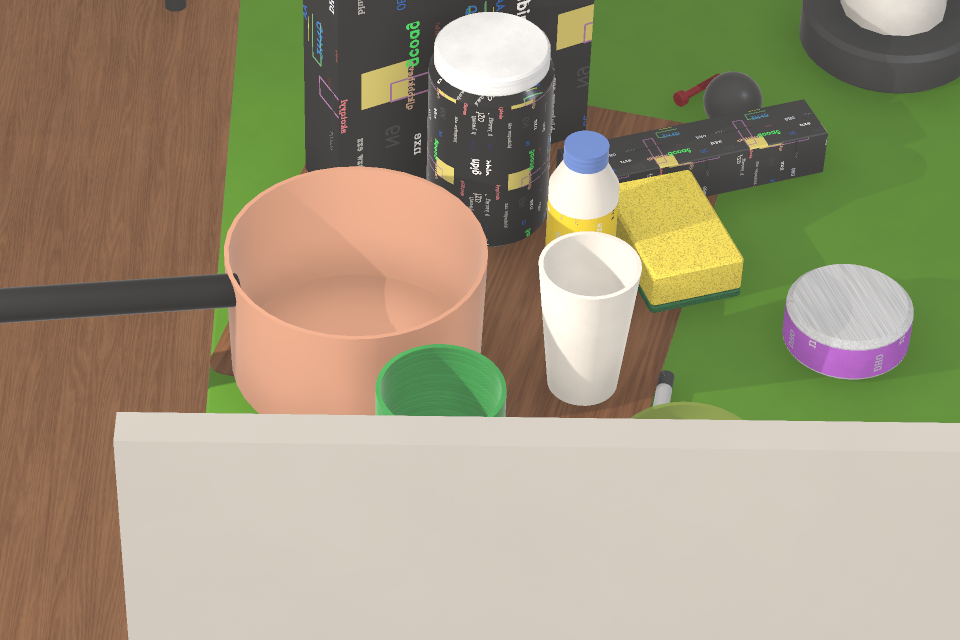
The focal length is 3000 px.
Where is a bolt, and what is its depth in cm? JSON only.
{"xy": [685, 95], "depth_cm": 219.7}
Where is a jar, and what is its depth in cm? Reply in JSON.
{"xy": [492, 121], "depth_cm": 199.7}
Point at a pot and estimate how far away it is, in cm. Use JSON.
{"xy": [316, 279], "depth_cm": 204.3}
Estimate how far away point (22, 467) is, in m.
3.148
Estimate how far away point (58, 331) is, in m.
3.305
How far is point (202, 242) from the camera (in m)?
3.423
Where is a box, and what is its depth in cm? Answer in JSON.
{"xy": [726, 149], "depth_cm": 210.8}
